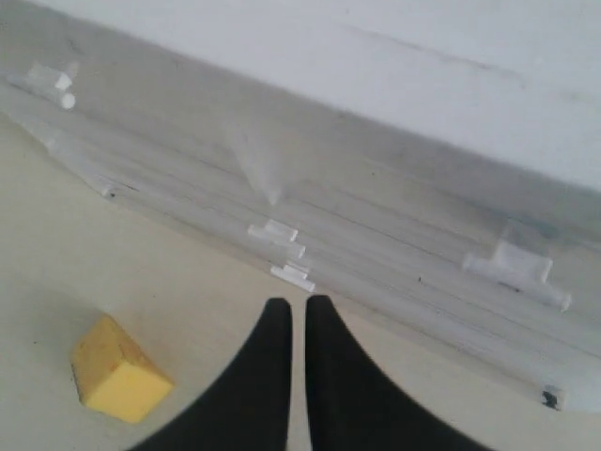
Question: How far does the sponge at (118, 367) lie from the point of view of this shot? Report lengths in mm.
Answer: 267 millimetres

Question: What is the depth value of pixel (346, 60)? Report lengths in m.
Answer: 0.10 metres

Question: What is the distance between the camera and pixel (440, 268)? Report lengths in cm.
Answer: 16 centimetres

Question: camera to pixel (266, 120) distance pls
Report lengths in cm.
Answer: 11 centimetres

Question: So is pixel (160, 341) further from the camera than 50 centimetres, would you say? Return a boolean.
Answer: False

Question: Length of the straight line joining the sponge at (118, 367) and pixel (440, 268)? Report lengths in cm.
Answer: 20 centimetres

